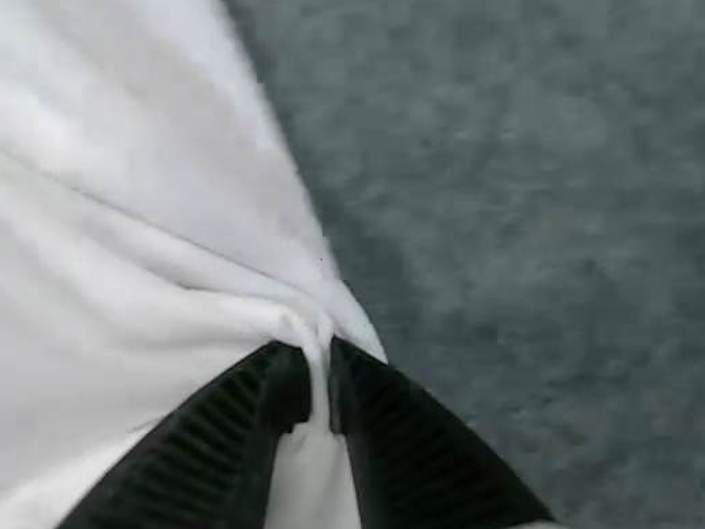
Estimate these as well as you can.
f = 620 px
Q: Estimate, in the real 3D scene, the distance from the spot at pixel <653, 115> to the spot at pixel <372, 301>.
(a) 15.3 cm (b) 3.5 cm (c) 7.3 cm
A: c
Q: Depth estimate for the spot at pixel <570, 358>, please.
(a) 4.7 cm (b) 14.0 cm (c) 8.1 cm
A: b
Q: Tell me the distance from the viewpoint to the spot at pixel <97, 369>.
(a) 12.6 cm (b) 8.3 cm (c) 3.7 cm (d) 5.5 cm
A: a
Q: Distance, the spot at pixel <89, 197> to the spot at pixel <97, 369>?
(a) 16.0 cm (b) 9.6 cm (c) 5.8 cm (d) 3.4 cm
A: d
